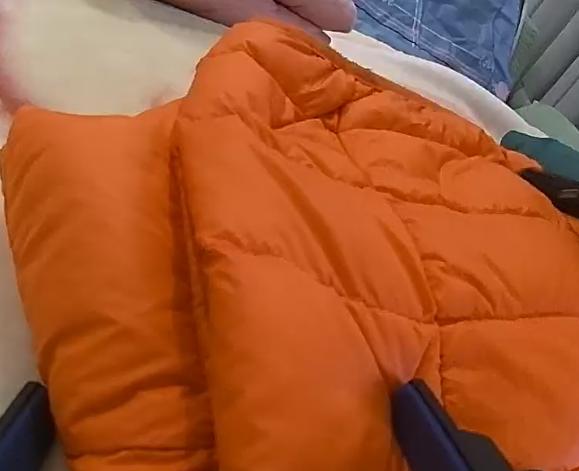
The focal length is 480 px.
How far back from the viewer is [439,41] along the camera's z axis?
1.134m

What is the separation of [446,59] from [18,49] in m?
1.156

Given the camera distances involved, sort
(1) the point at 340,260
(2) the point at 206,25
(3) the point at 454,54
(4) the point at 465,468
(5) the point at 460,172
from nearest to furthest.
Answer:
1. (4) the point at 465,468
2. (1) the point at 340,260
3. (5) the point at 460,172
4. (2) the point at 206,25
5. (3) the point at 454,54

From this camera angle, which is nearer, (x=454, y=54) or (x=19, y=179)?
(x=19, y=179)

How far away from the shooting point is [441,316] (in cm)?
15.4

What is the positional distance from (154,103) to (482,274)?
0.164 meters

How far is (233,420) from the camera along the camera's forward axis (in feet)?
0.313

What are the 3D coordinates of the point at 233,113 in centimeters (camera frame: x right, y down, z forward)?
(-1.7, -3.8, 14.6)

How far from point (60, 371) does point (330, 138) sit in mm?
135

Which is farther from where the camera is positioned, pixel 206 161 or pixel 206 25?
pixel 206 25

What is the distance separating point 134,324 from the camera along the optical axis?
10.6 cm

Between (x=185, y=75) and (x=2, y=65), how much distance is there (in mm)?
103

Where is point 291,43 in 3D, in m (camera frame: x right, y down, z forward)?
(0.002, -0.083, 0.197)

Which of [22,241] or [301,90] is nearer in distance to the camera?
[22,241]

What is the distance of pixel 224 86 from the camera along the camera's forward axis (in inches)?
6.15

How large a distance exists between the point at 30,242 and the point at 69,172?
0.069 ft

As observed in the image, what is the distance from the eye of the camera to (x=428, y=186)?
0.196m

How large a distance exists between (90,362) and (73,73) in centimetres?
15.8

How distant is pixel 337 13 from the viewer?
0.392 metres

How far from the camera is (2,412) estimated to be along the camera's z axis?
0.323 feet

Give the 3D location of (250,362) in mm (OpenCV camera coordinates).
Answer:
(-8, 27, 100)

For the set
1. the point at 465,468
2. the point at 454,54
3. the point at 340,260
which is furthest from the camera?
the point at 454,54

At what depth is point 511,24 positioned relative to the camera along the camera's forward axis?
4.099 ft
